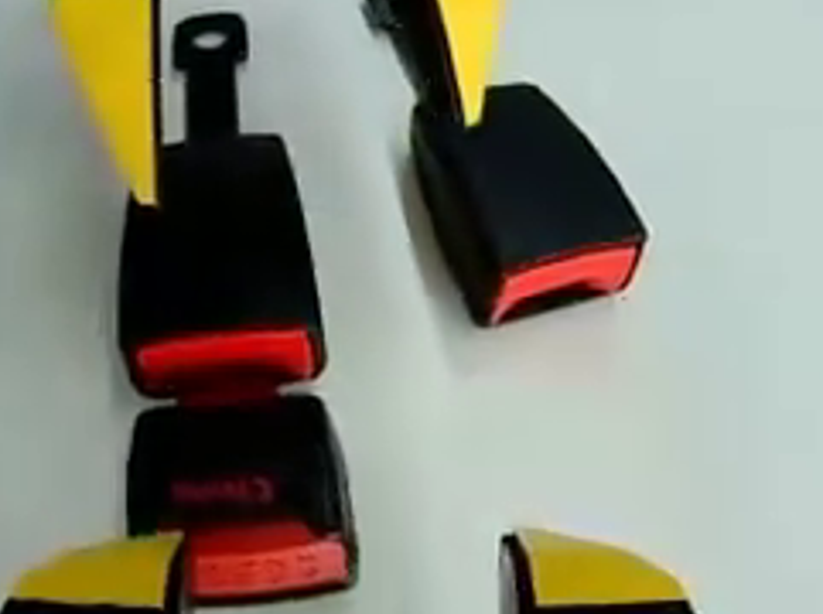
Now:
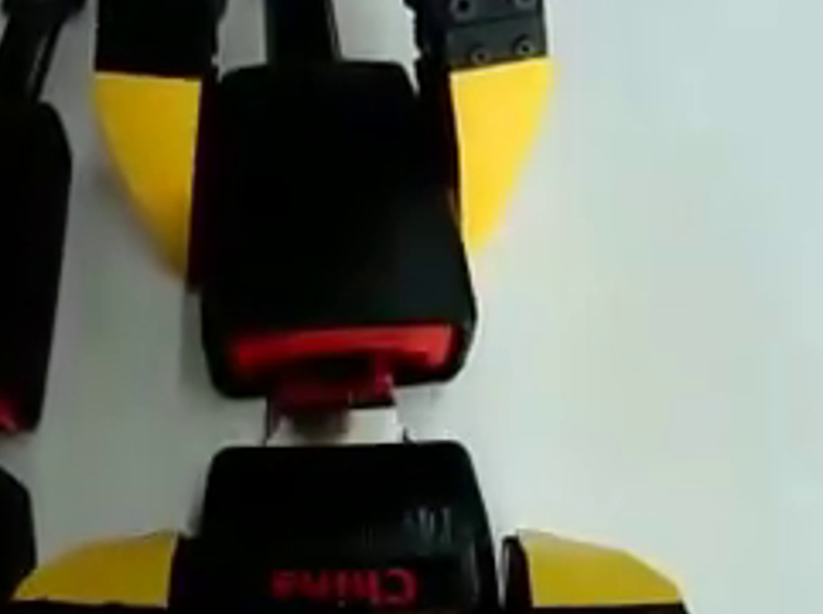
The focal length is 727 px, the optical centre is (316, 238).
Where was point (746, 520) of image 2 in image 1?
[818, 376]
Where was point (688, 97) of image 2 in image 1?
[715, 91]
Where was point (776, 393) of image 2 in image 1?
[818, 290]
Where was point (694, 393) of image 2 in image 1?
[765, 295]
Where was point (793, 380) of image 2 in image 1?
out of view
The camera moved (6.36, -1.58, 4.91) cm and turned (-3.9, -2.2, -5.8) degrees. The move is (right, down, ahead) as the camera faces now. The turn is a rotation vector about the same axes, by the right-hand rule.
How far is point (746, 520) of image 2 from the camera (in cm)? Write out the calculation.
In image 1: (818, 376)
Lens distortion: too large to triangulate
Estimated depth ≈ 13.2 cm
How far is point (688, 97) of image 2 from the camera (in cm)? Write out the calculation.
In image 1: (715, 91)
Lens distortion: too large to triangulate
Estimated depth ≈ 19.5 cm
